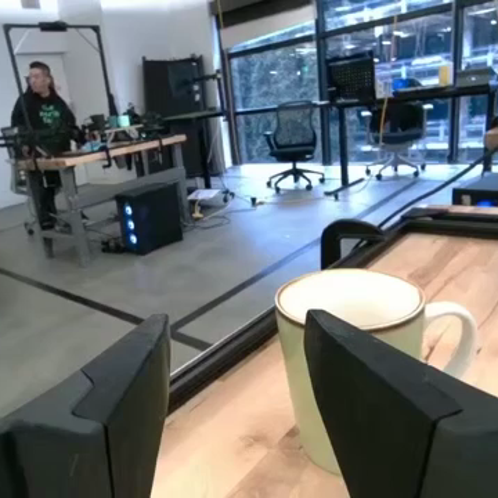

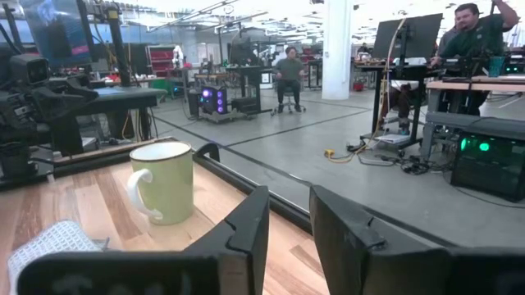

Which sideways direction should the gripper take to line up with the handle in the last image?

left

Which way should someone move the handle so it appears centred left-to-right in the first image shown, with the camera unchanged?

left

